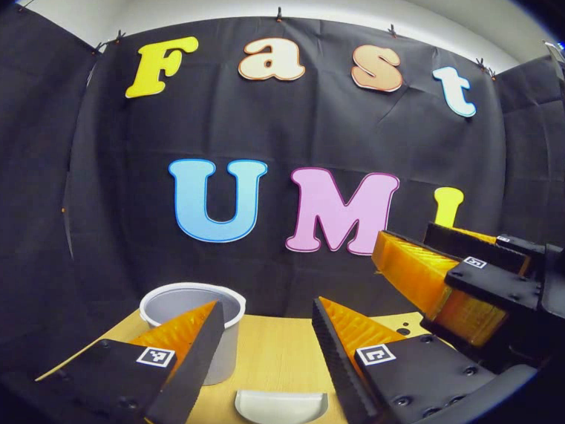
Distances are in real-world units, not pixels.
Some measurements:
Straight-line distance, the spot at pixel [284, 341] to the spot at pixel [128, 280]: 675 mm.
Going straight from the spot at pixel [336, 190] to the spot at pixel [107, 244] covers 882 mm.
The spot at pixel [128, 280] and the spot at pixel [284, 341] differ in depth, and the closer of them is the spot at pixel [284, 341].
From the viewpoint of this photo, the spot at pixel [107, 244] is 735 mm away.
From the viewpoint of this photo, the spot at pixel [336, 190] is 741 mm away.
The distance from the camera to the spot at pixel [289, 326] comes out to 761 mm.
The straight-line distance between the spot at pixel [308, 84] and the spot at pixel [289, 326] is 944 mm.
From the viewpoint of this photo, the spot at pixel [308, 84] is 674 mm away.
